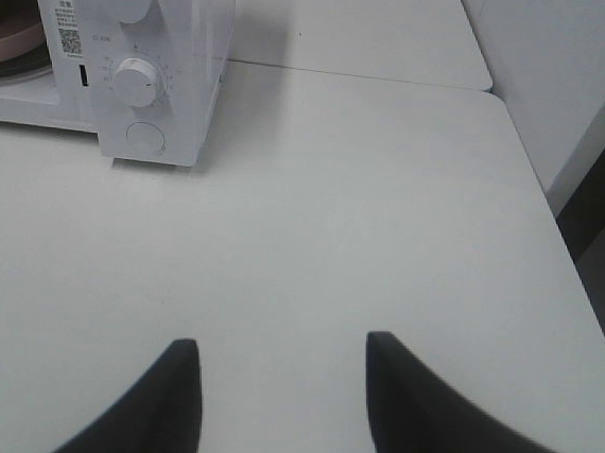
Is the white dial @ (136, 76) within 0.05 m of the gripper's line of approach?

No.

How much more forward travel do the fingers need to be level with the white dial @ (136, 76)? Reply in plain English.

0.347 m in the pointing direction.

